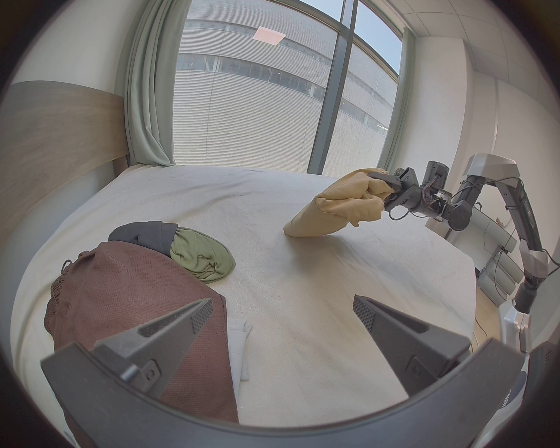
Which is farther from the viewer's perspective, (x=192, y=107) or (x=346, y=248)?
(x=192, y=107)

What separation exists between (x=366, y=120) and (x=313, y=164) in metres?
0.87

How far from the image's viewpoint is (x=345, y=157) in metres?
1.52

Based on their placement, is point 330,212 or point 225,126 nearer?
point 330,212

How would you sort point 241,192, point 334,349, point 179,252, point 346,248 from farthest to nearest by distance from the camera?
point 241,192, point 346,248, point 179,252, point 334,349

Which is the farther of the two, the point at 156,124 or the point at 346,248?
the point at 156,124

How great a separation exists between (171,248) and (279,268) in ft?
0.70

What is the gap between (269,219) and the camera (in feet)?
1.54

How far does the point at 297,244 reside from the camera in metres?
0.39

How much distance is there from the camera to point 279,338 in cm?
18.8

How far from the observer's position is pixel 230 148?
109.1cm

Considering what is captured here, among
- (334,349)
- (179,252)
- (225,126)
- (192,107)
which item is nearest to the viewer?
(334,349)

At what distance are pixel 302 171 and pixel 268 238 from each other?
1309mm

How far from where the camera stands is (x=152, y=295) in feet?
0.50

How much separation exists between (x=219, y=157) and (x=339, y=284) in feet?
3.92

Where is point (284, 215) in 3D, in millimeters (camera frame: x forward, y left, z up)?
(512, -16, 33)

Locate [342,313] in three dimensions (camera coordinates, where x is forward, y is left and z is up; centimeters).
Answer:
(23.7, -11.3, -16.1)

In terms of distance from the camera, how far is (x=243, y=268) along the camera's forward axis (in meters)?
0.29

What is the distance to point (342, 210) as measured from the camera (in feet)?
0.70

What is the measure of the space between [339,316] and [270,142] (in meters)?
1.33

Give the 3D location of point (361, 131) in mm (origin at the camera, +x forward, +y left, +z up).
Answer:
(1419, -923, 1051)

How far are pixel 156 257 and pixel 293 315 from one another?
247mm

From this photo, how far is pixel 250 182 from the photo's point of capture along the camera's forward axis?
0.78 meters
